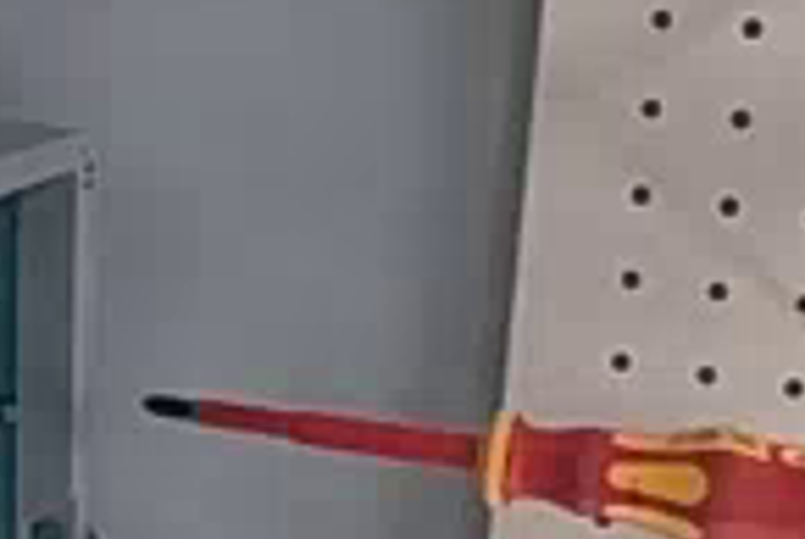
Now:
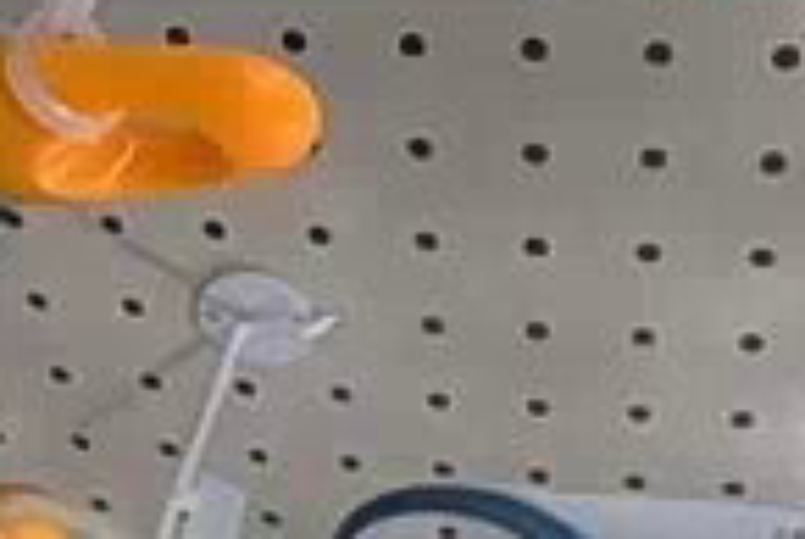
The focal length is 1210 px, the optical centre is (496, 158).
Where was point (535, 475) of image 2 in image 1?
out of view
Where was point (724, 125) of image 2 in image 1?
out of view
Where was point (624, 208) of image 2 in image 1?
out of view
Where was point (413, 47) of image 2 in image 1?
out of view
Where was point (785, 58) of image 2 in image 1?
out of view
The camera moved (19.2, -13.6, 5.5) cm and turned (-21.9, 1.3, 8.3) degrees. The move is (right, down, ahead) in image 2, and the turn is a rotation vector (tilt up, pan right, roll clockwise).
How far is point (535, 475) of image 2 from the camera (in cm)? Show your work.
In image 1: out of view, so can't triangulate
Depth ≈ 36.3 cm
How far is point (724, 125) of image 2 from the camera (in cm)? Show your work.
In image 1: out of view, so can't triangulate
Depth ≈ 28.9 cm
